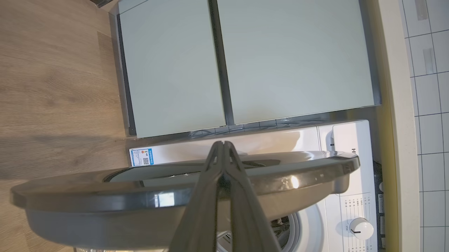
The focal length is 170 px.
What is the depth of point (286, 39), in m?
0.451
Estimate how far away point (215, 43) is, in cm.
52.5
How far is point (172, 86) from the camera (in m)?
0.574
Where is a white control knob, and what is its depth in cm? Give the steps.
Pixel: (357, 229)
Opposite edges: (354, 235), (368, 221)
Apparent span = sqrt((368 - 354)**2 + (235 - 221)**2) = 20 px
Physical span ~ 4.7 cm
Distance = focal length * physical span / apparent span = 170 * 4.7 / 20 = 40.0 cm
